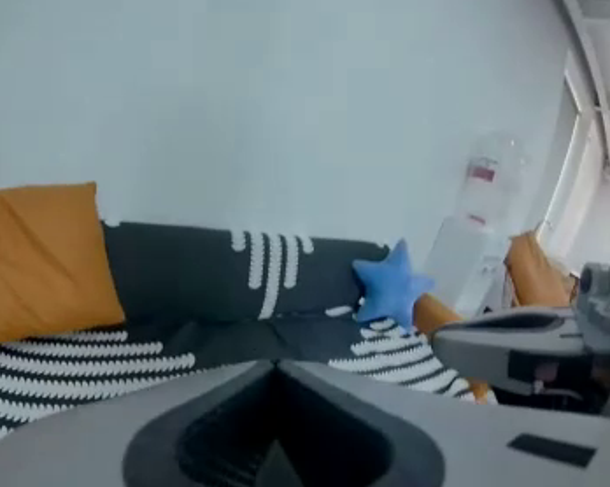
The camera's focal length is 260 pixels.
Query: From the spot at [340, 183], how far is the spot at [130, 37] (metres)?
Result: Around 0.867 metres, point to point.
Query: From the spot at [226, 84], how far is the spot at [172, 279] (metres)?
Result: Around 0.624 metres, point to point.
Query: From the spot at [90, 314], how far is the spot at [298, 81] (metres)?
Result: Around 0.936 metres, point to point.
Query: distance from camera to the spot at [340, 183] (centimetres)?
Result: I'd say 102.2 centimetres.
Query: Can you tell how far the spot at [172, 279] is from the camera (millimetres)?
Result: I'd estimate 730 millimetres.
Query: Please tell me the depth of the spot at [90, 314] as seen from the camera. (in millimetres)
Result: The depth is 503 millimetres.
